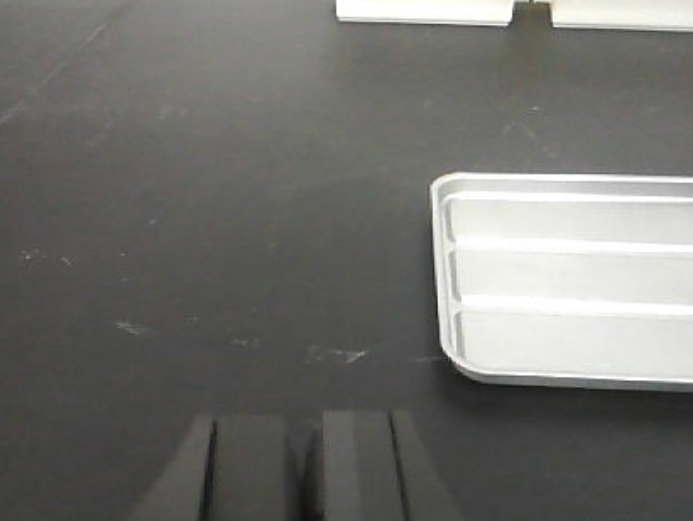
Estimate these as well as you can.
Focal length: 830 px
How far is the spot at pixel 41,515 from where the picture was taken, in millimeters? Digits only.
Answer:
266
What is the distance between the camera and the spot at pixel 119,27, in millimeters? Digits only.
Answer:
624
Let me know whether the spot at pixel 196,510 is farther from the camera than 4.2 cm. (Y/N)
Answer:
Y.
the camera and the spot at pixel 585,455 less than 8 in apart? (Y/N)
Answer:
N.
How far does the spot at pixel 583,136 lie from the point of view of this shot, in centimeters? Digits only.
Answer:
47.5
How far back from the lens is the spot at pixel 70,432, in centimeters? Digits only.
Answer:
29.5
